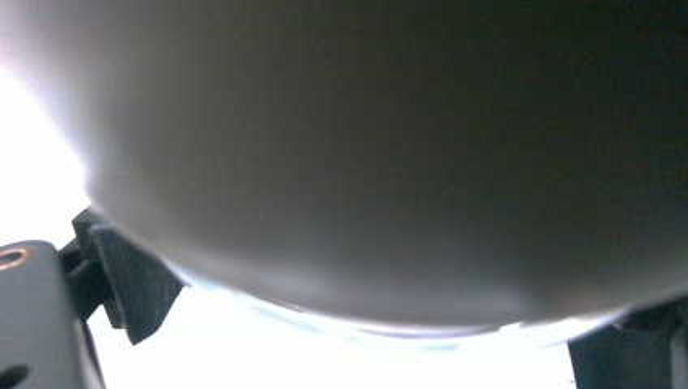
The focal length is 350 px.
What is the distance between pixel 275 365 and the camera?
0.166m

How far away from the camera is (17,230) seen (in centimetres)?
20.0

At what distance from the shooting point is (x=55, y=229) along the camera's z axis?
203mm

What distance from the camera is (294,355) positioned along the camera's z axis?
16.8 centimetres

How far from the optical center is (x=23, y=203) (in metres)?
0.212

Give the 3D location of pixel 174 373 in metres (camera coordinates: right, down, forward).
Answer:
(-0.079, 0.084, 0.163)

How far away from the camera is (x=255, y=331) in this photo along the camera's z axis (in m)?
0.174

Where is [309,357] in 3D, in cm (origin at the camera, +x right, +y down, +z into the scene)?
(-1.6, 7.8, 16.8)

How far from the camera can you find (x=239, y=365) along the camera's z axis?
0.164 metres

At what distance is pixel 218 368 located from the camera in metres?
0.164

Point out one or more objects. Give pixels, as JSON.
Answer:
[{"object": "pale curved wall", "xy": [365, 162]}]
